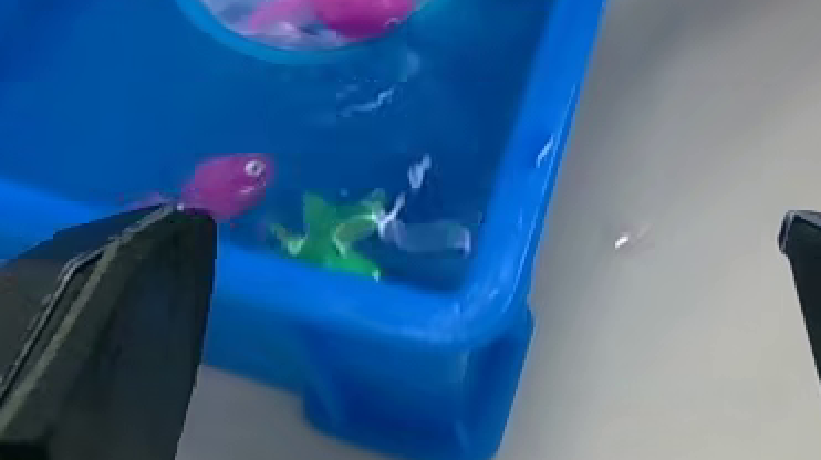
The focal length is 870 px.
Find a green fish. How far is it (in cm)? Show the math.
Pixel: (333, 233)
Endpoints: (273, 233), (372, 236)
Size in the image = √((372 - 273)² + (236 - 233)²) = 99 px
Actual size ≈ 2.4 cm
Depth = focal length × actual size / size in the image = 870 × 2.4 / 99 = 21.1 cm
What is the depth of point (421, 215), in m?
0.22
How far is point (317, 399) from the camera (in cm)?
19.3
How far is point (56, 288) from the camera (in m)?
0.07
